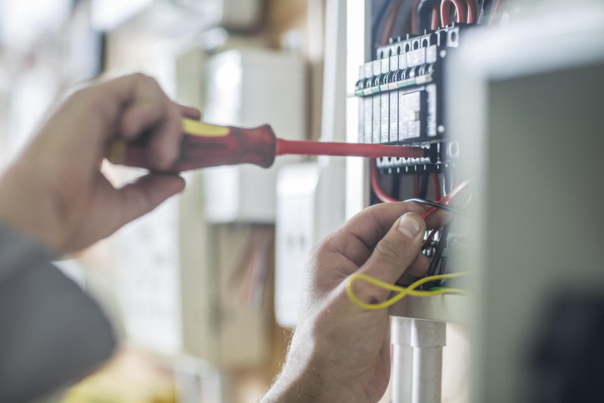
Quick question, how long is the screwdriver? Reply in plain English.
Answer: Around 22.0 cm long.
